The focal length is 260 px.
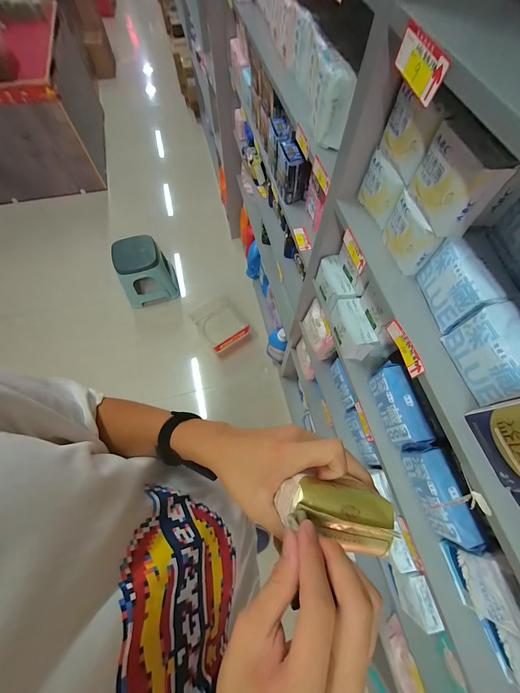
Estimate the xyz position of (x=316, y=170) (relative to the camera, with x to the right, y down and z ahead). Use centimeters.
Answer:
(12.1, -37.0, 56.7)

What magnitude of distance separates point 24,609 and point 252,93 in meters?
1.336

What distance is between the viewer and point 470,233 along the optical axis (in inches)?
14.21

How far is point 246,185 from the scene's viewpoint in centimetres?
151.5

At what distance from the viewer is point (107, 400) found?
37.8 centimetres

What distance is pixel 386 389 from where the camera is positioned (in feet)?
1.723

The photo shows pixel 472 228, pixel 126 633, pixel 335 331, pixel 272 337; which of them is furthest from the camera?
pixel 272 337

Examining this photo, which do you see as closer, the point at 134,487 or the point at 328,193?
the point at 134,487

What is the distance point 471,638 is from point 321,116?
111.6 centimetres

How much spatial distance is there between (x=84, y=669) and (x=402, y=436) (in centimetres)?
51.4

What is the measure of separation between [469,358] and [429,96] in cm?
30.0

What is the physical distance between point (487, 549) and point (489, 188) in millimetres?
526

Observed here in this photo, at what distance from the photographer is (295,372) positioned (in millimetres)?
1511

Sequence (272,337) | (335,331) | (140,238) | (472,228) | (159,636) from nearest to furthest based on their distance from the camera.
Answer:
(159,636), (472,228), (335,331), (272,337), (140,238)

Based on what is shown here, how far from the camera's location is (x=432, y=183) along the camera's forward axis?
34.3cm

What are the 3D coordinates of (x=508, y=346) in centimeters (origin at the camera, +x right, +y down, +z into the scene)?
(28.2, 0.1, 29.6)

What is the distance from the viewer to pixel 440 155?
0.323 meters

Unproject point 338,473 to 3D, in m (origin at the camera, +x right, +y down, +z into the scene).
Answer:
(0.069, 0.113, 0.231)

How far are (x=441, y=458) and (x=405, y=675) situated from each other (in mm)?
705

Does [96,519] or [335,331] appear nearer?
[96,519]

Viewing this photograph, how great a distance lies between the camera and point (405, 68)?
0.305 m

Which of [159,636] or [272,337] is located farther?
[272,337]

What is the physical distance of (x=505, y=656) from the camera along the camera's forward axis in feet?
1.322
